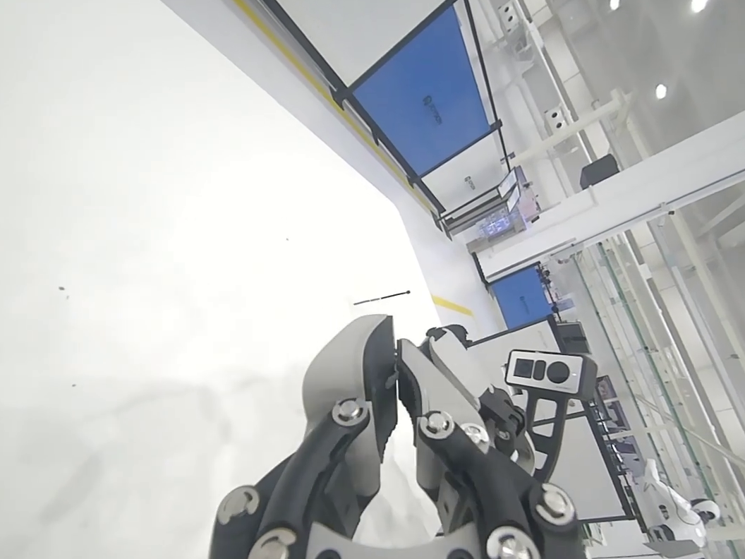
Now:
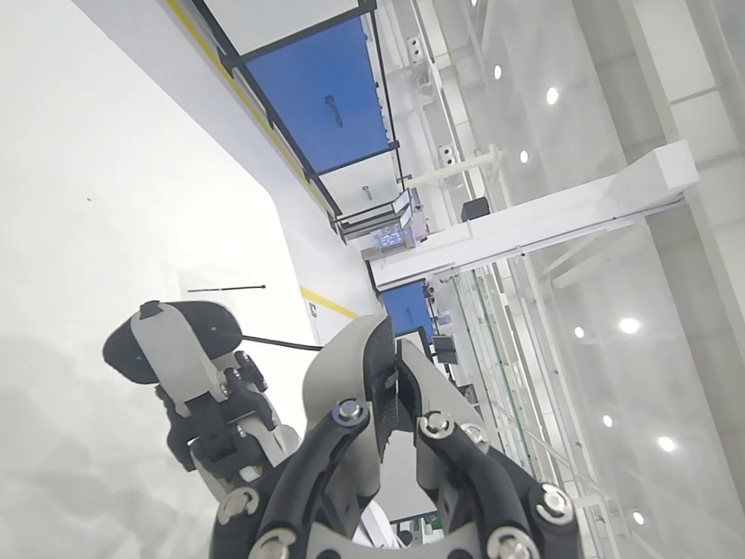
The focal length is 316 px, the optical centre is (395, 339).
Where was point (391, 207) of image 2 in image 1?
[496, 192]
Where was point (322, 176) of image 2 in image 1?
[424, 178]
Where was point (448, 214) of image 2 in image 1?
[561, 186]
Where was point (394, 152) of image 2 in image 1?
[496, 133]
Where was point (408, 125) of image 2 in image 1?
[507, 99]
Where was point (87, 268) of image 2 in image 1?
[294, 295]
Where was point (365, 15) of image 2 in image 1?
[458, 1]
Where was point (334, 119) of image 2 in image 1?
[433, 117]
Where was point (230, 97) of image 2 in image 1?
[341, 126]
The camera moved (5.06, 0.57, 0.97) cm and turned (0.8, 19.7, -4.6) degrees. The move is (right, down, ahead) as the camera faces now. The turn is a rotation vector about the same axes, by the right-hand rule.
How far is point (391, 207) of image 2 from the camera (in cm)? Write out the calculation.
Same point in image 1: (496, 192)
Lens distortion: small
Corrected for the turn = (496, 192) rotated by (-0.8, -19.7, 4.6) degrees = (394, 209)
Shift in x = 394 - 391 = 3 px, too small to triangulate
Estimated depth ~ 412.5 cm
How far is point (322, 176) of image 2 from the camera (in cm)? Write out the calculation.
Same point in image 1: (424, 178)
Lens distortion: small
Corrected for the turn = (424, 178) rotated by (-0.8, -19.7, 4.6) degrees = (327, 179)
Shift in x = 327 - 322 = 5 px, too small to triangulate
Estimated depth ~ 323.8 cm
